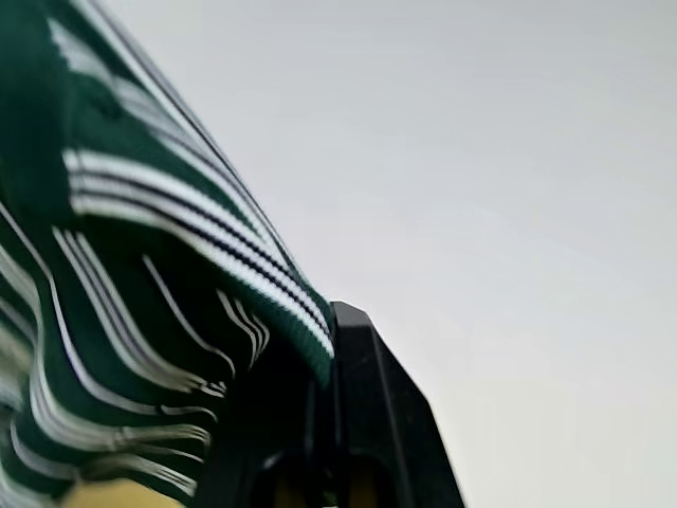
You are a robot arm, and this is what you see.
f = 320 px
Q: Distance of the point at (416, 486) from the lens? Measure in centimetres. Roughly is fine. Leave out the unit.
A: 5
